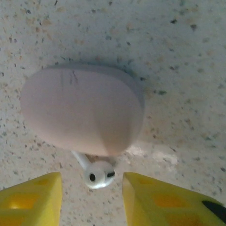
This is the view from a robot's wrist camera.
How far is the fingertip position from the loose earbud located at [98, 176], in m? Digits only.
0.019
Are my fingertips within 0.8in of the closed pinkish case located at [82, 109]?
No.
